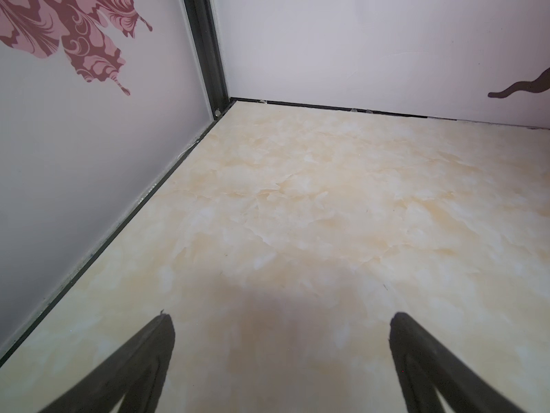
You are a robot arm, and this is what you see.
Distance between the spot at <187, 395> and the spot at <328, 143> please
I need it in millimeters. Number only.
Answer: 291
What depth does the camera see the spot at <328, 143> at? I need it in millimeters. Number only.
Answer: 322
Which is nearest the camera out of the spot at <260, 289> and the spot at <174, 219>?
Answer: spot at <260, 289>
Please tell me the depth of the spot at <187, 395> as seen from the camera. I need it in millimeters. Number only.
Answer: 154
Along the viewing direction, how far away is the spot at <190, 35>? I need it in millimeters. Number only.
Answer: 378
